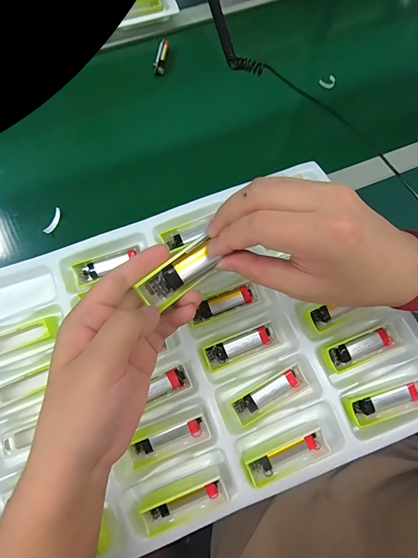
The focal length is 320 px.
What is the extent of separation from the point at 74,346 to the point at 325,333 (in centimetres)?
24.8

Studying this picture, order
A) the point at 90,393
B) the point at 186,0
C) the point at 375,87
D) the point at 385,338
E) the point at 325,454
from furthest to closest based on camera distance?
the point at 375,87
the point at 186,0
the point at 385,338
the point at 325,454
the point at 90,393

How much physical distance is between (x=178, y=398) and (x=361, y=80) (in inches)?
61.28

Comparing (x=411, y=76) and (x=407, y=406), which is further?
(x=411, y=76)

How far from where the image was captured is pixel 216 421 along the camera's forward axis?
0.309m

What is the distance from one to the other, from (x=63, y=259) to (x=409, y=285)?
1.099 feet

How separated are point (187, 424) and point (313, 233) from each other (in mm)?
227

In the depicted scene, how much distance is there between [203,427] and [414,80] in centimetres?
157.5

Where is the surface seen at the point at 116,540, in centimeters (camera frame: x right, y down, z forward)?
(-8.4, 23.5, 28.6)

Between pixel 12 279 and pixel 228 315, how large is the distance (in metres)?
0.246

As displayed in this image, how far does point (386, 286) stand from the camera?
20.4 cm

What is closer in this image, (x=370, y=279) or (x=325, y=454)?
(x=370, y=279)

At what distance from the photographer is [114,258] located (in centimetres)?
36.7

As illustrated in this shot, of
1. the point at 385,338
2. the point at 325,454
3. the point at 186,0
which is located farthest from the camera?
the point at 186,0

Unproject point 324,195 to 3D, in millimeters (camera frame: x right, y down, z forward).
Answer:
(66, -48, 182)

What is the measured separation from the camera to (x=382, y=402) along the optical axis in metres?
0.312

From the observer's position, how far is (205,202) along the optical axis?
1.268 feet

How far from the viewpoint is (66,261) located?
0.362 metres

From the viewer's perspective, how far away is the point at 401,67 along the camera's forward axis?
1234mm

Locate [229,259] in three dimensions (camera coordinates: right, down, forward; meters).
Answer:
(0.014, -0.014, 0.221)

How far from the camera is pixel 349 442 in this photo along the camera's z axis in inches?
11.81

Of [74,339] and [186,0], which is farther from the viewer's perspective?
[186,0]

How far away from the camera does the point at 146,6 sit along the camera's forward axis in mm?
598
